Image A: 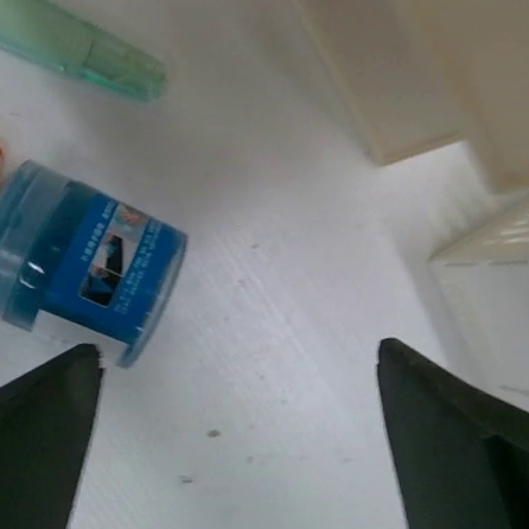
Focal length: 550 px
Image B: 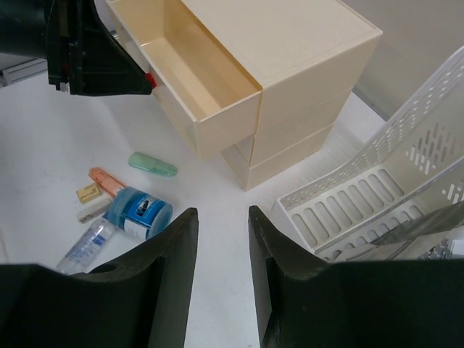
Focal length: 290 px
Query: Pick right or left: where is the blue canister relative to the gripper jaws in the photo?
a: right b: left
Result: b: left
